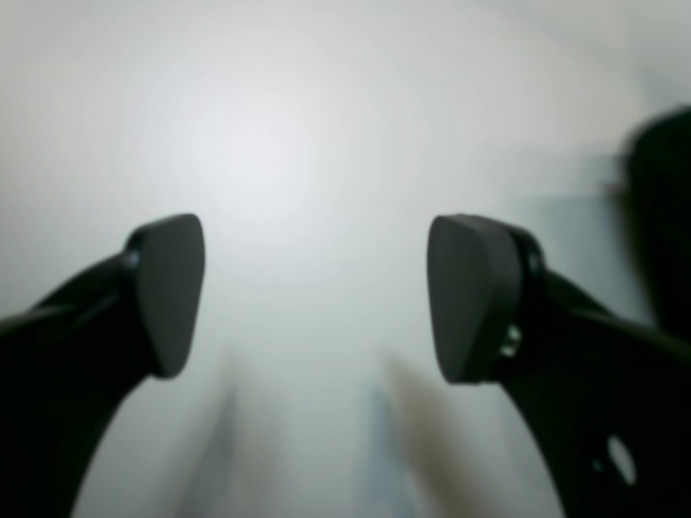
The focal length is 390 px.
- Tell me whether point (458, 123) is closer to the camera than point (231, 438). Return a boolean.
= false
- Is point (372, 412) in excess of 50 centimetres from the lens? Return a boolean.
= false
- What depth would a depth sensor at the camera report for point (242, 292) (cm)? Just the number.
= 22.5
